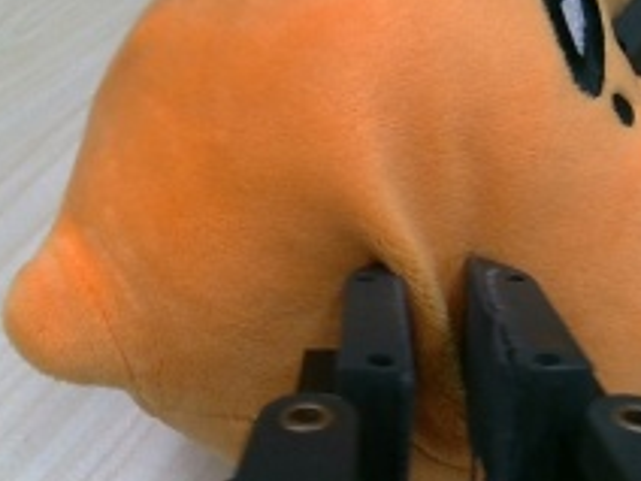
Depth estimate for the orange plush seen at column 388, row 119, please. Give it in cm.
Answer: That's 10.3 centimeters.
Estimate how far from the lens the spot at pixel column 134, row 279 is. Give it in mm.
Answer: Roughly 110 millimeters from the viewpoint.
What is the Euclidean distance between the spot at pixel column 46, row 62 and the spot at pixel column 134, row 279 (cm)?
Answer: That's roughly 18.7 centimeters.
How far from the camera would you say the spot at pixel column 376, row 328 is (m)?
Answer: About 0.081 meters from the camera.
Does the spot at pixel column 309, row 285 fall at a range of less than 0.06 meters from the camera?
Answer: No.
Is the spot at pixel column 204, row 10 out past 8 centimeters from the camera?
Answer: Yes.
